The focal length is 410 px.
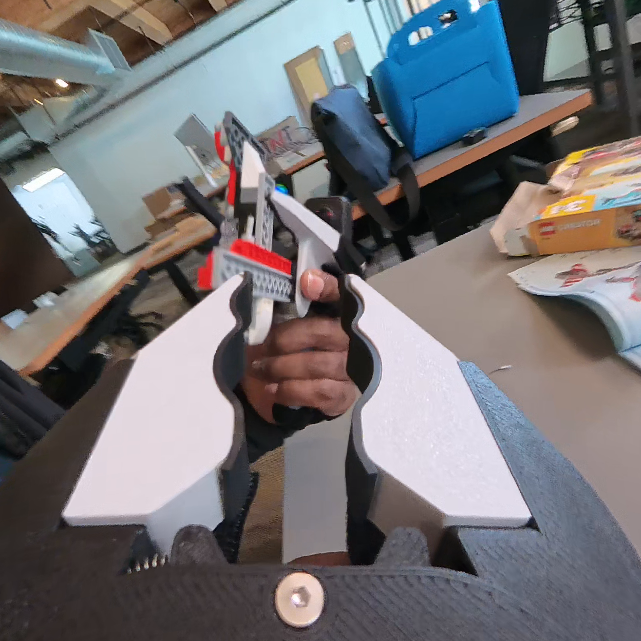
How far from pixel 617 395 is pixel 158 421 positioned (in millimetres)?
327

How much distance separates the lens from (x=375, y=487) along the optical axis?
0.071 m

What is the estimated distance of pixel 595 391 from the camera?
31.2 centimetres

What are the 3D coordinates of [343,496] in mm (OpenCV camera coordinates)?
(16, 138, 326)

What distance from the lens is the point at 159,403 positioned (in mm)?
81

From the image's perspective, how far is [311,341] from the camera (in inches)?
10.81

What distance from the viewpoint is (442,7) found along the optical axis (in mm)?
965

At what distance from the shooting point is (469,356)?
1.312 ft

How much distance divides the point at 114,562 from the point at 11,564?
0.014m

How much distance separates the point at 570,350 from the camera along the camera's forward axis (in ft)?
1.159

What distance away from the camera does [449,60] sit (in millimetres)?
1028

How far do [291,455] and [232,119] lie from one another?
0.964ft

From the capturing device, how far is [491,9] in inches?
38.69

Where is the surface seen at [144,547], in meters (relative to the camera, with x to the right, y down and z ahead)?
(-0.027, 0.034, 0.061)

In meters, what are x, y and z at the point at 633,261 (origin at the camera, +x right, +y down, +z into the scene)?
(0.292, -0.055, 0.405)
